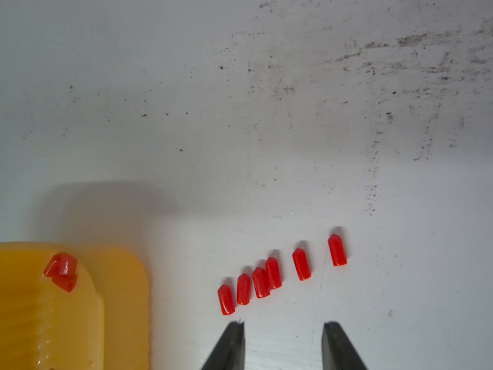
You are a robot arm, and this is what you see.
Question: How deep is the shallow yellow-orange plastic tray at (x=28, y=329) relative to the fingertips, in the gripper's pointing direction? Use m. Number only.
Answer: 0.120

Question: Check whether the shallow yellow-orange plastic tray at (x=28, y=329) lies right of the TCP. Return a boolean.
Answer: False

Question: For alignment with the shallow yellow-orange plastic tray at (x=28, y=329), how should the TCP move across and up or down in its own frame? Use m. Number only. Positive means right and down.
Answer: (-0.269, 0.159)

